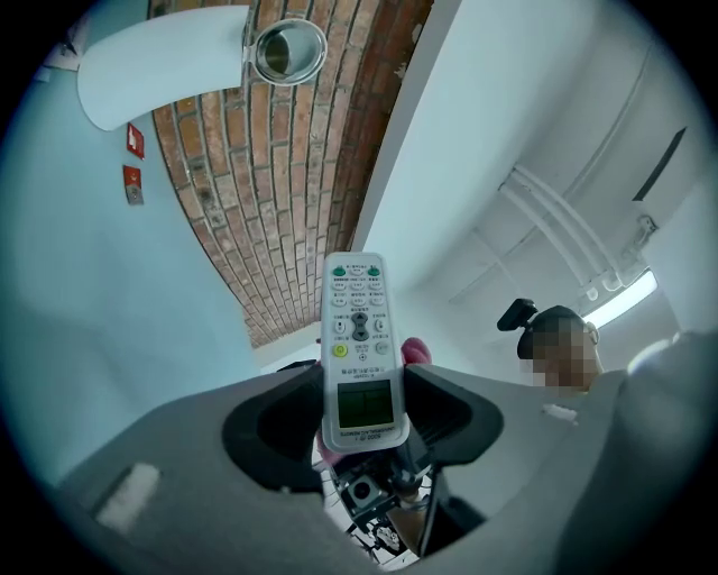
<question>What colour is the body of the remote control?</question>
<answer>The body of the remote control is white.</answer>
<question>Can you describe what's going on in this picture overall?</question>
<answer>A wide fisheye view looks up from a gripper, with a remote control held between its dark jaws. A person with a pixelated face is off to the right, wearing something black on their head. Behind them are pale surfaces, a stretch of brickwork, pipes and a bright light.</answer>
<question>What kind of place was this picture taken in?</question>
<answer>It looks like an indoor room with pale walls, an exposed brick section and pipes running overhead.</answer>
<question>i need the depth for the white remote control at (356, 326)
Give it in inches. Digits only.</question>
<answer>3.7</answer>
